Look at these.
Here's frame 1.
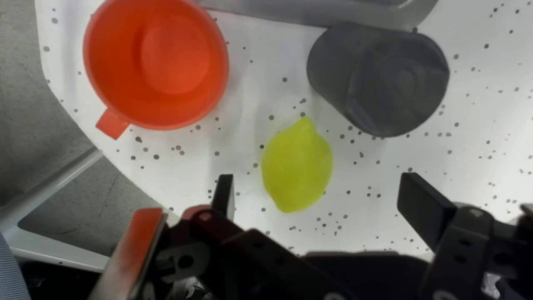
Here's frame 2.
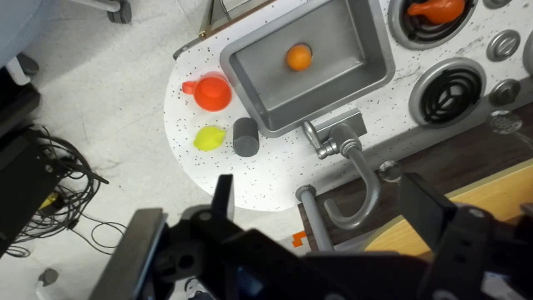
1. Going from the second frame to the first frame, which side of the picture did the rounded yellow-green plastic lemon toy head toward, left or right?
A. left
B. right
B. right
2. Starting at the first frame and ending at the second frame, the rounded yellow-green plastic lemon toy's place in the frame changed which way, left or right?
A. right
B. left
B. left
